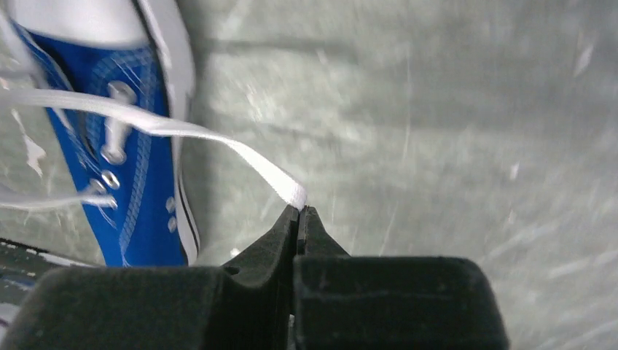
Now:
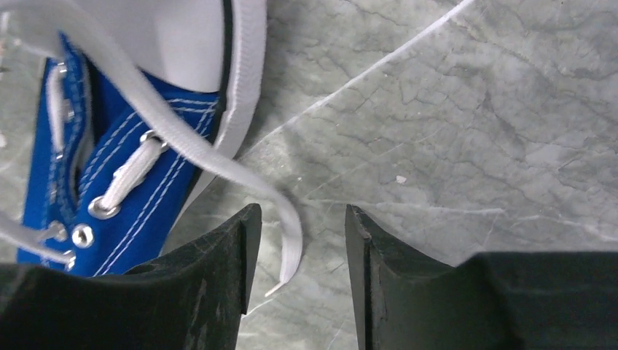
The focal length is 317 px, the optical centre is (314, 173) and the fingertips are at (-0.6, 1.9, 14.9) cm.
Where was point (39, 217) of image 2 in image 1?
[82, 179]
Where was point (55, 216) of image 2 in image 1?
[90, 174]
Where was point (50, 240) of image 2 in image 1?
[96, 192]
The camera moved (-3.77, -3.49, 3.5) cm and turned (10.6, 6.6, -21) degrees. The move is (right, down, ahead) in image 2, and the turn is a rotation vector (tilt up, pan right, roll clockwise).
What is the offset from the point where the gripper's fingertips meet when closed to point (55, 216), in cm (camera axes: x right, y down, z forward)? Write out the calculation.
Match in image 1: (90, 174)
Lens distortion: small
Corrected for the turn = (90, 174) rotated by (-10.6, -6.6, 21) degrees = (38, 140)
Disparity in y = 140 − 216 = -76 px
Pixels from centre = 140 − 173 = -33 px
Depth = (focal length × move down − pixels from centre × move ahead) ÷ disparity = (317 × (-3.49) − (-33) × 3.5) ÷ (-76) = (-1106.33 − (-115.5)) ÷ (-76) = -990.83 ÷ (-76) = 13.0 cm
Right of the camera ≈ -10.8 cm
Down from the camera ≈ 1.8 cm
From the fingertips = (right, down, depth) − fingertips = (-10.8, 1.8, 13.0) − (-0.6, 1.9, 14.9) = (-10.2, -0.1, -1.9) cm
Between the fingers? no
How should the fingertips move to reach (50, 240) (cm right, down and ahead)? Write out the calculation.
Match in image 1: (96, 192)
Lens distortion: small
Corrected for the turn = (96, 192) rotated by (-10.6, -6.6, 21) degrees = (34, 160)
Disparity in y = 160 − 240 = -80 px
Pixels from centre = 160 − 173 = -13 px
Depth = (focal length × move down − pixels from centre × move ahead) ÷ disparity = (317 × (-3.49) − (-13) × 3.5) ÷ (-80) = (-1106.33 − (-45.5)) ÷ (-80) = -1060.83 ÷ (-80) = 13.3 cm
Right of the camera ≈ -11.3 cm
Down from the camera ≈ 2.8 cm
From the fingertips = (right, down, depth) − fingertips = (-11.3, 2.8, 13.3) − (-0.6, 1.9, 14.9) = (-10.7, 0.9, -1.6) cm
Between the fingers? no
